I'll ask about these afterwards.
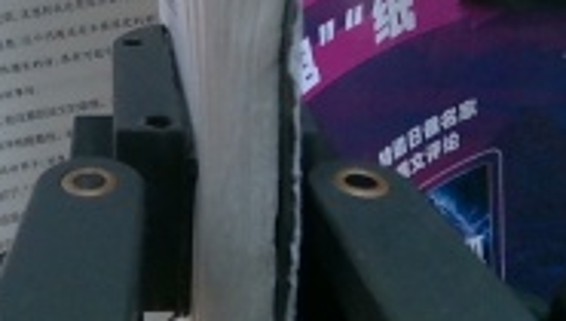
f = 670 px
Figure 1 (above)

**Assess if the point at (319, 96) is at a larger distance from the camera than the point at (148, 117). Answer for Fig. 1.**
yes

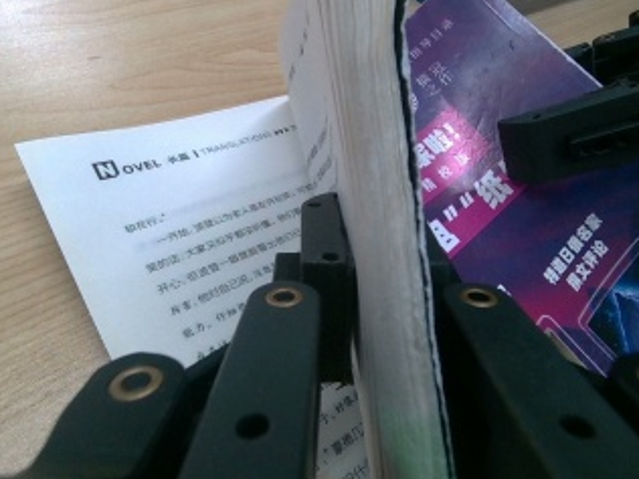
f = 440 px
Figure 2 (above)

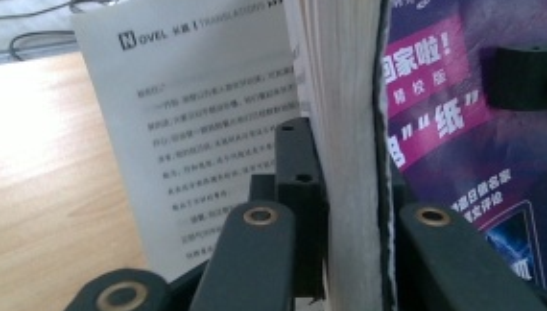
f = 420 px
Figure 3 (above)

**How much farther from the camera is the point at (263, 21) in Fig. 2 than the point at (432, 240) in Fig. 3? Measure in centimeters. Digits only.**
14.0

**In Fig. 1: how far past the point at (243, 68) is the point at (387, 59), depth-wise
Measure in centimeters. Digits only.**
8.8

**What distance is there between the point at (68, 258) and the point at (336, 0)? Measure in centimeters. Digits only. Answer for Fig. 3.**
23.7

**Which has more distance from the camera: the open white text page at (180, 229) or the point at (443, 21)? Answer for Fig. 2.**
point at (443, 21)

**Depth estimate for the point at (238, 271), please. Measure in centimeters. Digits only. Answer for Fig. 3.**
6.3

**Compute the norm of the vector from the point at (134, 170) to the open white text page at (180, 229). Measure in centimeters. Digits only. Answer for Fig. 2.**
2.7

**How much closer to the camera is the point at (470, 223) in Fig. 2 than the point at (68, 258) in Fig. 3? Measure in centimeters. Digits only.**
10.3

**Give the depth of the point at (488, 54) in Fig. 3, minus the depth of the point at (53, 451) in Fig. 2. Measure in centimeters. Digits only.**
10.3

